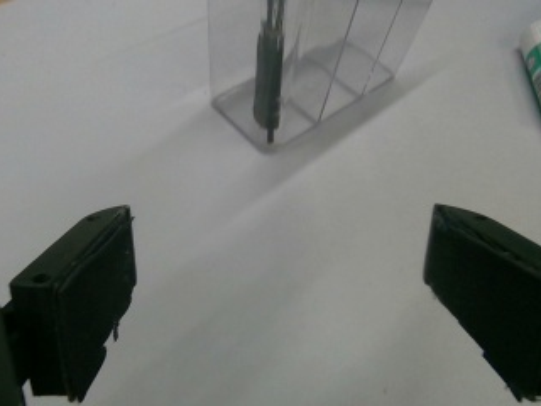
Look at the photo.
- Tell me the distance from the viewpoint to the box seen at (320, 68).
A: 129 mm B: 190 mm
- B
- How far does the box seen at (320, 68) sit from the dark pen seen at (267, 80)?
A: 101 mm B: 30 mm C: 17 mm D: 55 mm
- B
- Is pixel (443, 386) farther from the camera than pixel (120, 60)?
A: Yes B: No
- B
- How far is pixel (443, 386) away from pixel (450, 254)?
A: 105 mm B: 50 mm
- A
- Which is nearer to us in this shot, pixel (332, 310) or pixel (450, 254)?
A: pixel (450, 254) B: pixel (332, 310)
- A
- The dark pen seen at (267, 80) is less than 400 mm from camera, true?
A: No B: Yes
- B
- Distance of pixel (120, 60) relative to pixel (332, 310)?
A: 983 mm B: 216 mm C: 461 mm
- B
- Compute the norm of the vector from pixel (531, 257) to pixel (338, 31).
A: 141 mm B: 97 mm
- A
